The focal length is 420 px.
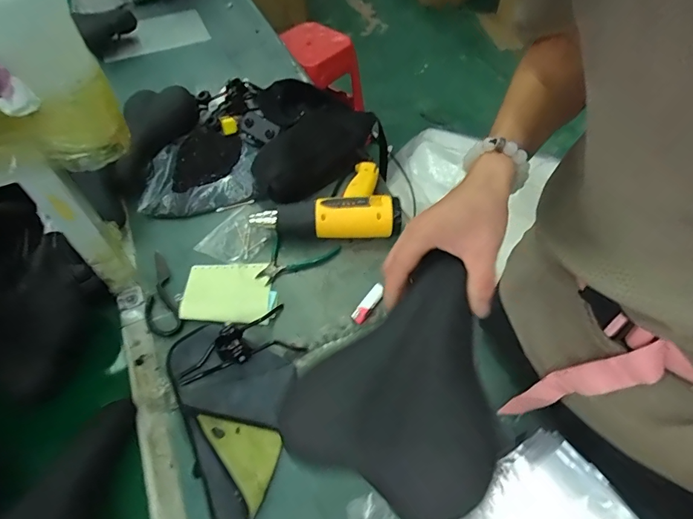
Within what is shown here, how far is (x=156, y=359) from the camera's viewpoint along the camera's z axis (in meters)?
0.64

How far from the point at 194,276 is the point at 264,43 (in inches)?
37.64

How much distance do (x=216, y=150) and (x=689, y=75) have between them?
2.640 feet

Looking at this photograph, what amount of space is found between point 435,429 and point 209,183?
2.258 ft

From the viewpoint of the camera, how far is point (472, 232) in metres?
0.35

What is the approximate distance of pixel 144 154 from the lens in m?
0.87

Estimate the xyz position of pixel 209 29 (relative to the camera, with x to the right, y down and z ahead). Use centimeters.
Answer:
(-44.8, -75.1, 138.8)

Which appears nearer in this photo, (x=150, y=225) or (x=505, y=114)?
(x=505, y=114)

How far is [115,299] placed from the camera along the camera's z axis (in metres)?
0.70

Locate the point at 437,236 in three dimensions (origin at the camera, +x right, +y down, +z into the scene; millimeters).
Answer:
(76, -20, 359)

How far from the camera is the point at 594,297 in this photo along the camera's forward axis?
0.40 m

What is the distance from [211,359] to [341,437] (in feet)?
1.26

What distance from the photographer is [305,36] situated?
1.79 m

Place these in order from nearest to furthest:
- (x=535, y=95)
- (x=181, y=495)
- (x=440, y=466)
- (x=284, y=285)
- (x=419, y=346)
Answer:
(x=440, y=466), (x=419, y=346), (x=535, y=95), (x=181, y=495), (x=284, y=285)

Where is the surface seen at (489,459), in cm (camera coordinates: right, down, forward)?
(9.7, 13.5, 28.7)

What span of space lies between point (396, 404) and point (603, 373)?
231 millimetres

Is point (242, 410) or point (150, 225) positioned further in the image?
point (150, 225)

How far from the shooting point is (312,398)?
30.8cm

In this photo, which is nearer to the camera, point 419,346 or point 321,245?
point 419,346

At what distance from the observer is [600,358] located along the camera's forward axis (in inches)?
15.83

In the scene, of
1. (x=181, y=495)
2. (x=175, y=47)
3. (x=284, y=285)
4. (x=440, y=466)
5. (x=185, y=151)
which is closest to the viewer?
(x=440, y=466)

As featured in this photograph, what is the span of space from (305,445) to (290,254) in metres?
0.49

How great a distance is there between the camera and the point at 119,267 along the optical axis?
26.46 inches
